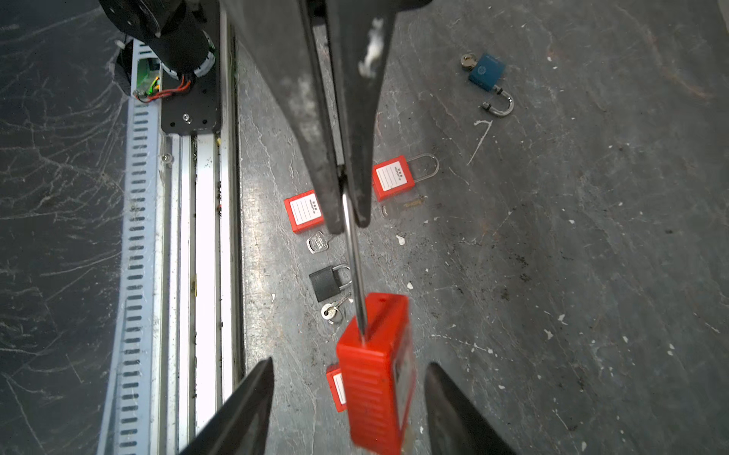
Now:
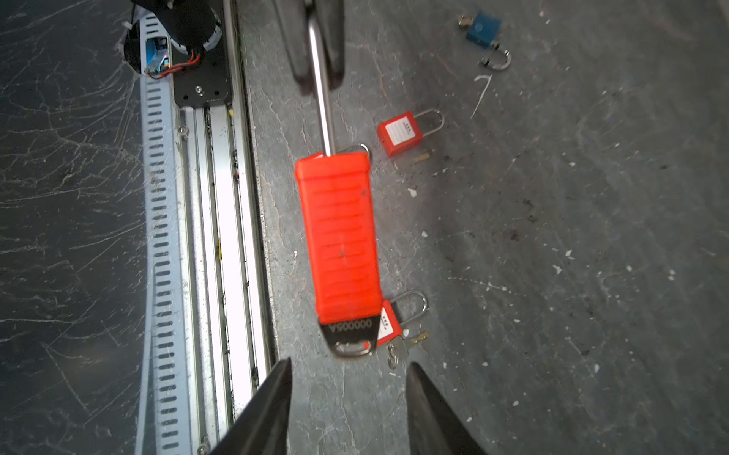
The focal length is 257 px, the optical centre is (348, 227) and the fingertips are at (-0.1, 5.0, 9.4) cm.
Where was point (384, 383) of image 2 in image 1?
[355, 445]
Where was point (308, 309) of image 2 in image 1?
[282, 357]
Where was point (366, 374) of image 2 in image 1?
[337, 433]
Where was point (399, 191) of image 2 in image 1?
[387, 237]
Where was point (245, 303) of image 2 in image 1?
[217, 345]
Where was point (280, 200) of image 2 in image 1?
[262, 238]
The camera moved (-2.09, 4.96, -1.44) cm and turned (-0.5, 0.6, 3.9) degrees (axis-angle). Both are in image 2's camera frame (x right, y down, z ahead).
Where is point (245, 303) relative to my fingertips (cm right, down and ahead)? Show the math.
Match in image 1: (217, 345)
Lens distortion: small
Corrected for the turn = (217, 345) rotated by (0.5, -0.6, -3.9) degrees = (222, 352)
Disparity in y = 352 - 303 = 49 px
Pixels from centre = 352 - 227 = 125 px
Depth = (focal length × move down - pixels from centre × move ahead) / disparity = (257 × 4.96 - 125 × (-1.44)) / 49 = (1274.72 - (-180)) / 49 = 1454.72 / 49 = 29.7 cm
Right of the camera ≈ -11.9 cm
Down from the camera ≈ 8.2 cm
From the fingertips = (right, down, depth) - fingertips = (-11.9, 8.2, 29.7) - (-0.1, 5.0, 9.4) = (-11.8, 3.2, 20.3) cm
Between the fingers? no
